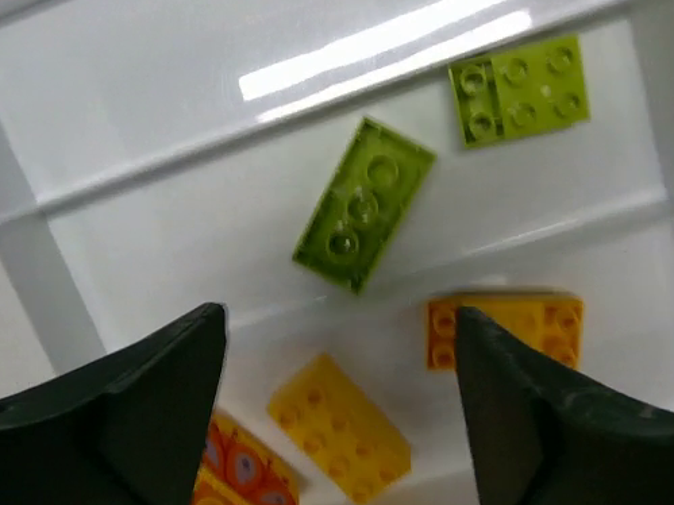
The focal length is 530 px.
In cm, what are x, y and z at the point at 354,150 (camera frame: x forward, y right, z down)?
(20.2, 0.7, -3.9)

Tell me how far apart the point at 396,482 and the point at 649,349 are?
0.433 ft

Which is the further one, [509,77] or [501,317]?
[501,317]

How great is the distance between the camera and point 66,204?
0.238 metres

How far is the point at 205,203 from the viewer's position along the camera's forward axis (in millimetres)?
231

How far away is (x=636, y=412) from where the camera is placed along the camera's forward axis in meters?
0.074

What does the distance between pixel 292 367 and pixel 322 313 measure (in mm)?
30

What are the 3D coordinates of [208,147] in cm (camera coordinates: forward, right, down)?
(22.5, -5.4, -4.4)

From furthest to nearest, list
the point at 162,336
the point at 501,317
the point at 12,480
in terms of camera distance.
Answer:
the point at 501,317, the point at 162,336, the point at 12,480

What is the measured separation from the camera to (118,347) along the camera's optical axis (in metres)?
0.253

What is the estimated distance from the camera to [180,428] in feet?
0.371

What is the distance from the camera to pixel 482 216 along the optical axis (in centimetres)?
22.1

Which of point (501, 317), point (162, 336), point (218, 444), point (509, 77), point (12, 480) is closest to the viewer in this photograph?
point (12, 480)

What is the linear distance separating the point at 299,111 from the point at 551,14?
10.5 cm

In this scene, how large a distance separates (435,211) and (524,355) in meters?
0.126

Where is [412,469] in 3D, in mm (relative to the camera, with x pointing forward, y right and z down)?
(252, 37, 104)

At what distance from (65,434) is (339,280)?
0.479 feet

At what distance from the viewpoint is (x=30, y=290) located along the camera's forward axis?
247 mm

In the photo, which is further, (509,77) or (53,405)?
(509,77)

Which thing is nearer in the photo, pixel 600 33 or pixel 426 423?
pixel 600 33

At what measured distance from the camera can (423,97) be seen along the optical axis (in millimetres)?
212

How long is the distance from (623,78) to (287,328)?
0.174m

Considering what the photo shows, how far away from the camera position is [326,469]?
23.2 centimetres
